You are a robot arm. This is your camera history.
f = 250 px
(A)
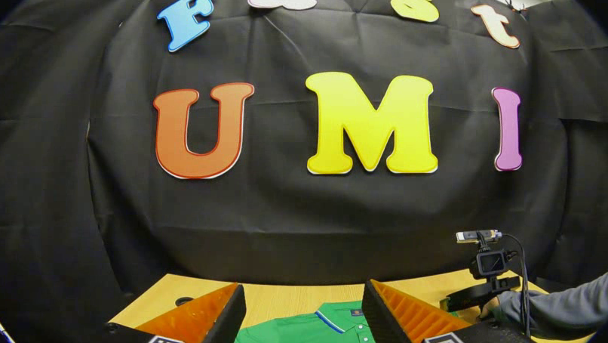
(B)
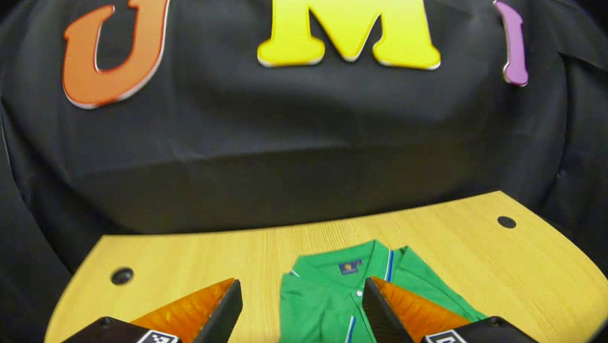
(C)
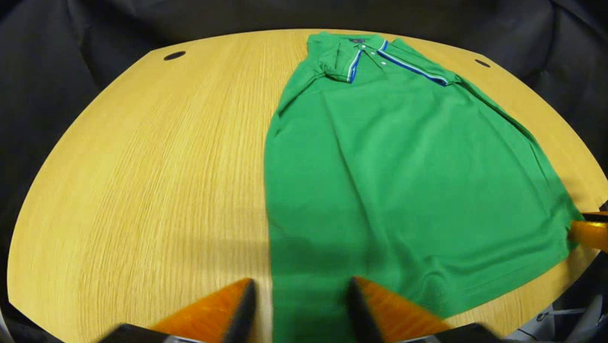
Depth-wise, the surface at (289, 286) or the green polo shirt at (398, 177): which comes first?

The surface at (289, 286), it seems.

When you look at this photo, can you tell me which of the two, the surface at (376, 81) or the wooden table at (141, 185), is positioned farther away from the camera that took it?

The more distant is the surface at (376, 81).

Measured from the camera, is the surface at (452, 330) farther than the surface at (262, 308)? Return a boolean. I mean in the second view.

false

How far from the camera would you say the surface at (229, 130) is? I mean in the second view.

Maybe 391 millimeters.

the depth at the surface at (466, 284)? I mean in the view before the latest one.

Looks like 269 millimeters.

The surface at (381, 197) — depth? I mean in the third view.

174 millimeters or so.

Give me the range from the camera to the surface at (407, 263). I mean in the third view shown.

Roughly 138 millimeters from the viewpoint.

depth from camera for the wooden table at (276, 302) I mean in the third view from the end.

The wooden table at (276, 302) sits about 500 millimeters away.

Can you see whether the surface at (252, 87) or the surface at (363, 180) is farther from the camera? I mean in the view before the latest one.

The surface at (363, 180) is the more distant one.

